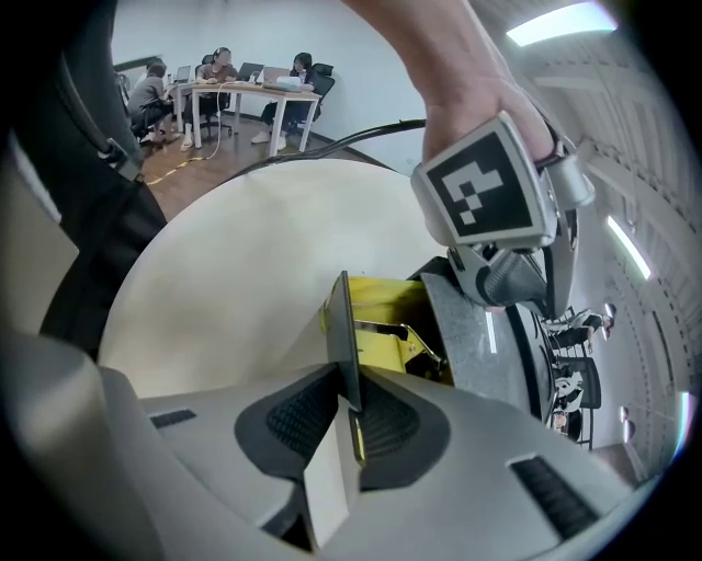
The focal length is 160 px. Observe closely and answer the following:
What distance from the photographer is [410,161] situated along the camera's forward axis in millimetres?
2311

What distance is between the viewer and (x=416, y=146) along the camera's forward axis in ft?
6.758

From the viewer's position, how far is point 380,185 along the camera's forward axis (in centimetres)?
30.9

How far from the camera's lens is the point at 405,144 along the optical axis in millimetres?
2091

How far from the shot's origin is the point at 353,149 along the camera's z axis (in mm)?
2441

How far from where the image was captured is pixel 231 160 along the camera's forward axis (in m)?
1.631

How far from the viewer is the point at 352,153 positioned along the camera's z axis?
2.509m

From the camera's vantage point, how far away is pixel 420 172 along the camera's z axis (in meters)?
0.091

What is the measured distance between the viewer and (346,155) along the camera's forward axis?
2.411 meters
